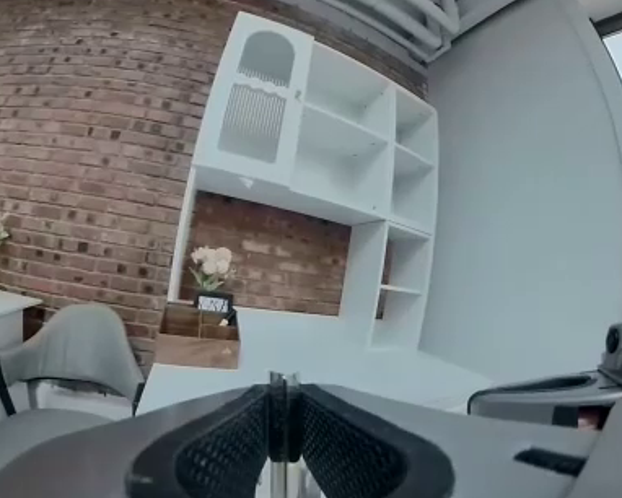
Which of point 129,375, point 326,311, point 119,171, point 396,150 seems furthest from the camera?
point 326,311

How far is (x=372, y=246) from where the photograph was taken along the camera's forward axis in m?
0.992

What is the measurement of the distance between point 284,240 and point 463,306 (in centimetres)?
94.7

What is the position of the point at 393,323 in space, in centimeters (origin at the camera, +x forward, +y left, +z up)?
(112.1, -39.4, -34.6)

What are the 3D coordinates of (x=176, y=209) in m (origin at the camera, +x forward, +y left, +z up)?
(0.886, 0.529, 0.166)

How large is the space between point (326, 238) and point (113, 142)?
3.375 feet

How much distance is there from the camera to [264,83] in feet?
2.389

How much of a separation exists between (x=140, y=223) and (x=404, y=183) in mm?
1223

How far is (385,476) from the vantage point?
0.170 feet

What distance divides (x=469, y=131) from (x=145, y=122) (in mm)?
1635

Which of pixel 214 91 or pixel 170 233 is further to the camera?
pixel 170 233

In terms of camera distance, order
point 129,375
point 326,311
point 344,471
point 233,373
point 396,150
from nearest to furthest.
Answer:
1. point 344,471
2. point 233,373
3. point 129,375
4. point 396,150
5. point 326,311

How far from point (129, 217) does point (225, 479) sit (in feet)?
3.366

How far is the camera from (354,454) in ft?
0.212

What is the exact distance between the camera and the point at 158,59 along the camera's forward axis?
33.16 inches

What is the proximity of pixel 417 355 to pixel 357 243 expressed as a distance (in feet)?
1.776

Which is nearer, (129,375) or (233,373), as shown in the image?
(233,373)

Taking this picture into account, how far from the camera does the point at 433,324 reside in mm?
1249

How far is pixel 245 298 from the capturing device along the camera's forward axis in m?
0.998

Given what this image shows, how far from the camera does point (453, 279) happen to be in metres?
1.215

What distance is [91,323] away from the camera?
25.14 inches

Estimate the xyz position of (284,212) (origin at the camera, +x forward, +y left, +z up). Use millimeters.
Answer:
(1086, 118, 165)

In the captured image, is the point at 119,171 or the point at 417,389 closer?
the point at 417,389
